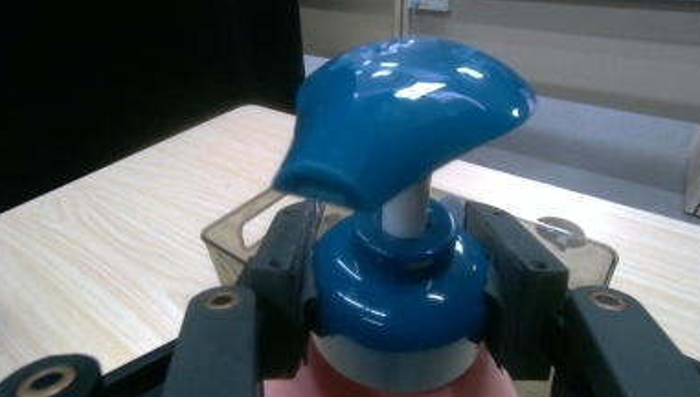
Prompt: What's the camera depth reading for the spot at pixel [695, 171]? Report lengths in m. Format: JSON
Response: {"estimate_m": 1.37}

Prompt: which is nearer, the spot at pixel [350, 100] or the spot at pixel [677, 124]
Format: JSON
Response: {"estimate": "spot at pixel [350, 100]"}

Prompt: The spot at pixel [214, 223] is how far from the camera? Report lengths in m. Format: JSON
Response: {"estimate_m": 0.31}

Prompt: Please compare the spot at pixel [140, 177] and the spot at pixel [618, 313] and say which is nearer to the camera. Format: JSON
Response: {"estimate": "spot at pixel [618, 313]"}

Prompt: From the spot at pixel [214, 223], how far is the spot at pixel [140, 177]? Report lengths in m. Format: JSON
Response: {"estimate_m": 0.28}

